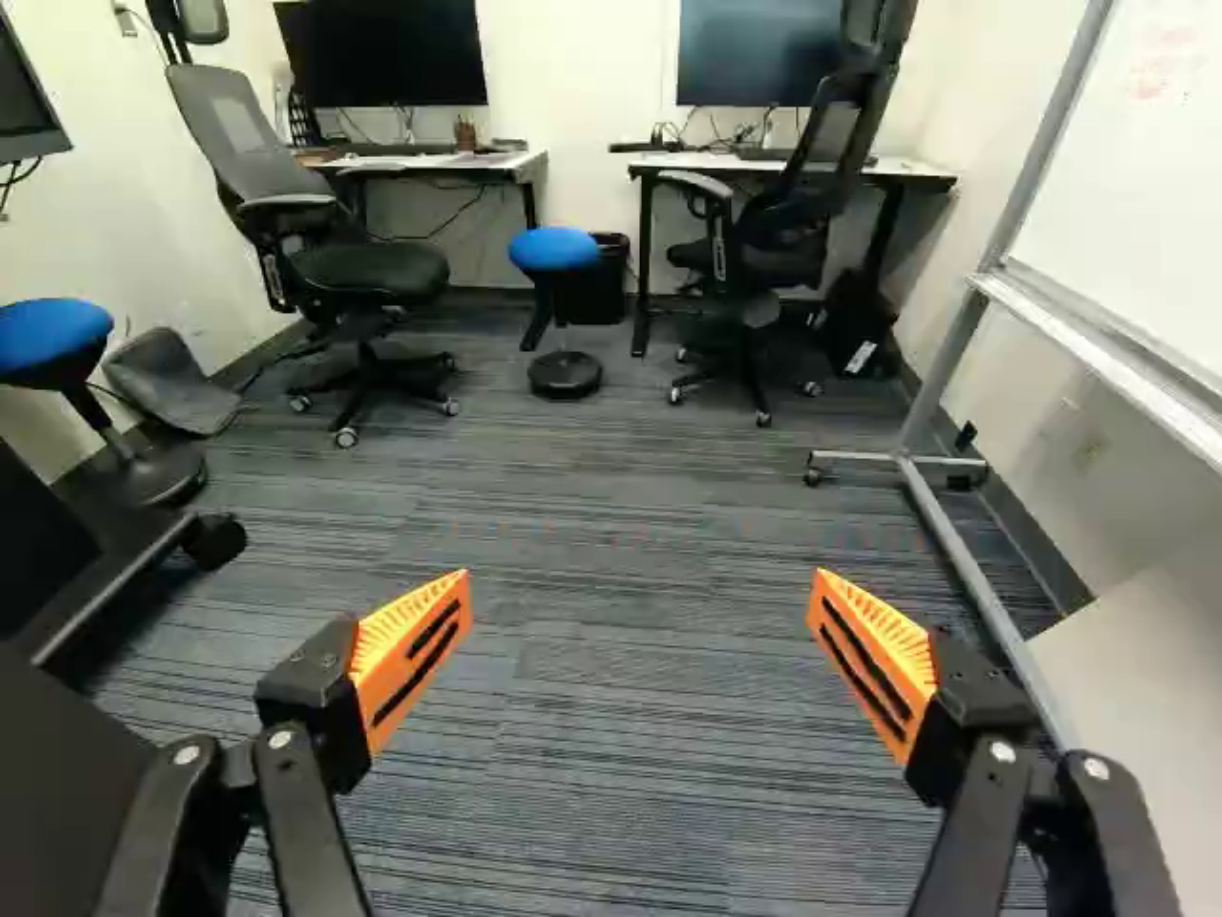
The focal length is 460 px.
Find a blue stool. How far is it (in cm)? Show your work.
Pixel: (554, 256)
Endpoints: (553, 227), (559, 397)
Size in the image = sqrt((559 - 553)**2 + (397 - 227)**2) = 170 px
Real size ~ 61.2 cm
Depth = focal length * real size / size in the image = 460 * 61.2 / 170 = 165.6 cm
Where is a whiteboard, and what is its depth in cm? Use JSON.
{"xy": [1121, 228], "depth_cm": 76.4}
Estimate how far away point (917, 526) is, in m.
1.38
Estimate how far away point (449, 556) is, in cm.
128.1
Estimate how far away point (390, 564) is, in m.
1.26
